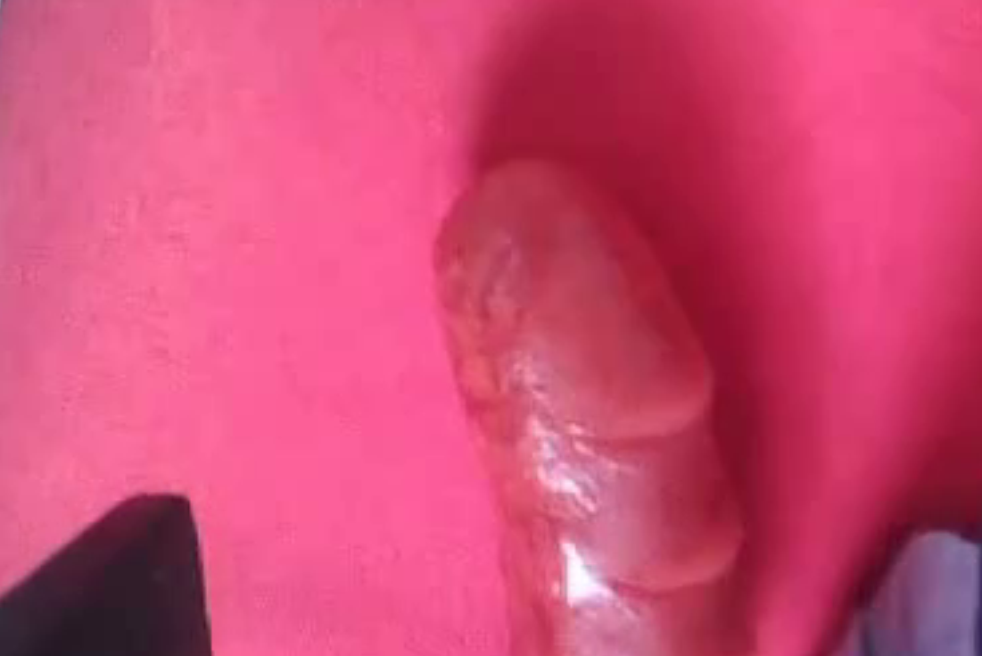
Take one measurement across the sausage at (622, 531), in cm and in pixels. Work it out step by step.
True size ~ 2.7 cm
Opposite edges: (503, 547), (742, 515)
Size in the image = sqrt((742 - 503)**2 + (547 - 515)**2) = 241 px
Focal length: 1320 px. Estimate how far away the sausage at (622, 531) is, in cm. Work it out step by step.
Depth = focal length * true size / size in the image = 1320 * 2.7 / 241 = 14.8 cm
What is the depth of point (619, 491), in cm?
13.7
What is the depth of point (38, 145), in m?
0.16
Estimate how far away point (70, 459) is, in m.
0.17
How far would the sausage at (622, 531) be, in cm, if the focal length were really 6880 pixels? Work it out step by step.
Depth = focal length * true size / size in the image = 6880 * 2.7 / 241 = 77.1 cm
